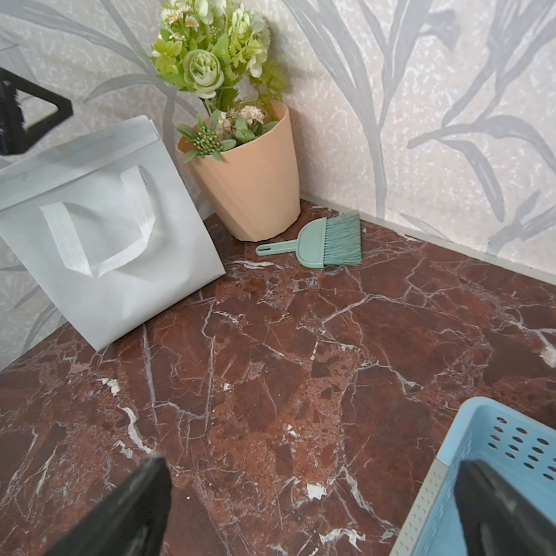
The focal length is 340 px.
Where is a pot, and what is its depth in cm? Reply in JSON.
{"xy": [254, 188], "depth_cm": 55.7}
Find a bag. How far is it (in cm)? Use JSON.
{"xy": [125, 285], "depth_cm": 50.7}
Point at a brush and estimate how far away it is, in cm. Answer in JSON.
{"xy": [326, 247], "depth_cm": 57.8}
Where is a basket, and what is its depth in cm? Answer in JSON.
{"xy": [441, 491], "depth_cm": 25.9}
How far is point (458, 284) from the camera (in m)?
0.47
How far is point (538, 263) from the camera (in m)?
0.48
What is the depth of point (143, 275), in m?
0.52
